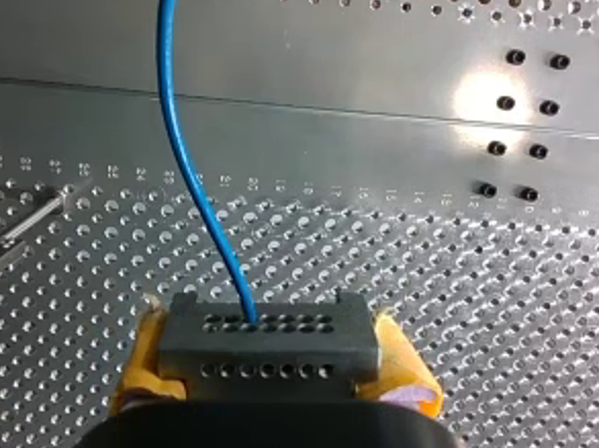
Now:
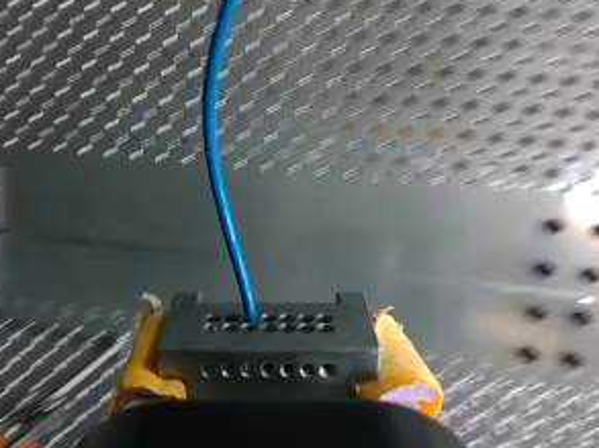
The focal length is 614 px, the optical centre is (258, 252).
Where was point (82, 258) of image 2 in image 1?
[8, 101]
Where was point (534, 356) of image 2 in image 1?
[491, 193]
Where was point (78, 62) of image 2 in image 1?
out of view
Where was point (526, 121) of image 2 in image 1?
out of view
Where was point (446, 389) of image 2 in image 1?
[405, 231]
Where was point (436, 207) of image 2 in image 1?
[402, 36]
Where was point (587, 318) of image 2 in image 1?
[544, 151]
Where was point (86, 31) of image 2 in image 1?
out of view
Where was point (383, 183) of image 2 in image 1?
[347, 8]
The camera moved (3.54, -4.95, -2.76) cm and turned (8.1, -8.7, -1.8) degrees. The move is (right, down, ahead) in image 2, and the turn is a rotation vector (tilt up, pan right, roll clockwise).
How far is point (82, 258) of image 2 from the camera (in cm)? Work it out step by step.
Match in image 1: (8, 101)
Lens distortion: small
Without the rotation = (8, 101) rotated by (-8.1, 8.7, 1.8) degrees = (119, 190)
Shift in y = 190 − 258 = -68 px
Pixels from centre = 190 − 252 = -62 px
Depth = (focal length × move down − pixels from centre × move ahead) ÷ shift = (614 × (-4.95) − (-62) × (-2.76)) ÷ (-68) = (-3039.3 − 171.12) ÷ (-68) = -3210.42 ÷ (-68) = 47.2 cm
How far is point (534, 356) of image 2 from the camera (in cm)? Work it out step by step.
Match in image 1: (491, 193)
Lens distortion: small
Without the rotation = (491, 193) rotated by (-8.1, 8.7, 1.8) degrees = (605, 288)
Shift in x = 605 − 534 = 71 px
Pixels from centre = 605 − 258 = 347 px
Depth = (focal length × move right − pixels from centre × move ahead) ÷ shift = (614 × 3.54 − 347 × (-2.76)) ÷ 71 = (2173.56 − (-957.72)) ÷ 71 = 3131.28 ÷ 71 = 44.1 cm
